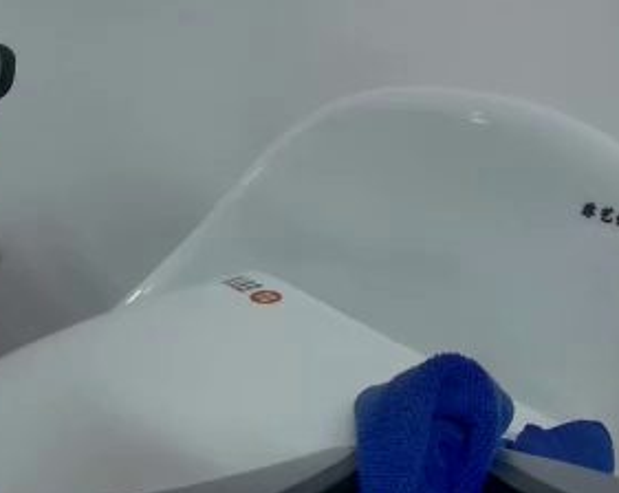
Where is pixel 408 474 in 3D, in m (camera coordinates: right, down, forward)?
(0.021, 0.058, 0.070)

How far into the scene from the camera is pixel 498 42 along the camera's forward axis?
39.1 centimetres

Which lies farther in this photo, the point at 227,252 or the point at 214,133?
the point at 214,133

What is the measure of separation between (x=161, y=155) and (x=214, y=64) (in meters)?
0.228

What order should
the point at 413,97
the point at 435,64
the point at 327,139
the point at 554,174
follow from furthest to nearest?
the point at 435,64 → the point at 327,139 → the point at 413,97 → the point at 554,174

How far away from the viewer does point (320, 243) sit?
0.957 ft

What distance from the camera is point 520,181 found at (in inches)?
7.50

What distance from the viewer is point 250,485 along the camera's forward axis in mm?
75

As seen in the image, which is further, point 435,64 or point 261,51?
point 261,51

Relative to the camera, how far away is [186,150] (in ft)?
2.529

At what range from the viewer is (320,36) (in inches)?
23.56

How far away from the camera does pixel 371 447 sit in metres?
0.080

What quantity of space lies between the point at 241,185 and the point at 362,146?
121mm

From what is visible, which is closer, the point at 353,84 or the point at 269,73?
the point at 353,84

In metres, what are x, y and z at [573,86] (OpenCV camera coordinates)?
(0.334, -0.230, 0.332)

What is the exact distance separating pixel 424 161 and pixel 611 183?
135mm

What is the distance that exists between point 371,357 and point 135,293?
219mm

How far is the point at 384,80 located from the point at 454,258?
42.4 cm

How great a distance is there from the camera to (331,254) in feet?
0.936

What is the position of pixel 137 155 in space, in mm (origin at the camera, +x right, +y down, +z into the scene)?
(-365, -189, 710)

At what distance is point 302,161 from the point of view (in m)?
0.306

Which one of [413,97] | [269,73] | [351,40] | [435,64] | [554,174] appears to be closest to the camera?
[554,174]

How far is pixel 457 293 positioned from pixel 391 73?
444 mm
